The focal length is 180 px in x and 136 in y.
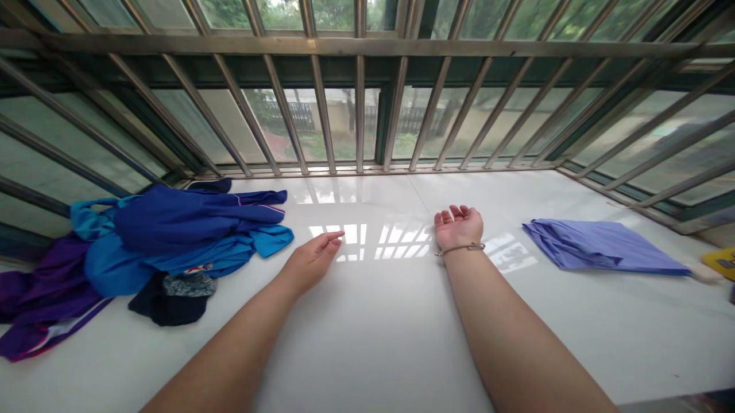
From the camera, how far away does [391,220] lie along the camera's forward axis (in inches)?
43.03

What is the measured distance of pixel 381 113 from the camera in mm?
560

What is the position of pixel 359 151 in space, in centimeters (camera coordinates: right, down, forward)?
(-1.0, -22.0, 60.3)

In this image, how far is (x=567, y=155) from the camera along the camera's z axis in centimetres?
70.9

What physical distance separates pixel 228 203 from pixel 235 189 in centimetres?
25.9

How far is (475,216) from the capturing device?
15.24 inches

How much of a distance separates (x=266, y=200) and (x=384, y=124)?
483 millimetres

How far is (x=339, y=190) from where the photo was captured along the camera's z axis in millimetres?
763

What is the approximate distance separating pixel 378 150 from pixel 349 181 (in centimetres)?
19.1

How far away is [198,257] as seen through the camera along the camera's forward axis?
32.6 centimetres

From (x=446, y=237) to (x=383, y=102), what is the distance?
0.530 meters

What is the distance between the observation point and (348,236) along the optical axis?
1152mm

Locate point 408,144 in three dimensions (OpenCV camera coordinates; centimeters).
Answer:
(112.7, -182.1, 437.3)

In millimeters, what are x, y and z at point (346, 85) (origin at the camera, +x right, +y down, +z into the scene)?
(-42, -400, 466)

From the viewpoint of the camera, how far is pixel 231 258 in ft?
1.193

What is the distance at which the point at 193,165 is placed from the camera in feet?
2.116
